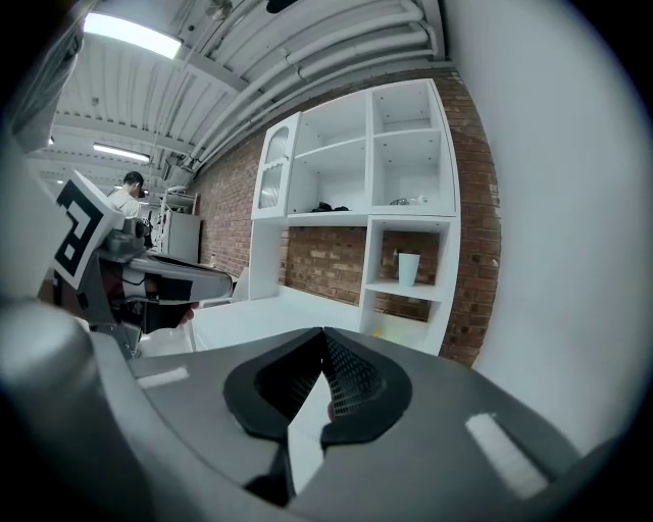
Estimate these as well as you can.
1. depth of the surface at x=316, y=277
Reply in plain English.
Maybe 102.5 cm.
2. What is the distance between the camera and the surface at x=283, y=157? Reply in plain English.
Looks like 74.8 cm.
3. Determine the distance from the surface at x=327, y=162 to the surface at x=283, y=157. Reply in plain English.
~24.3 cm
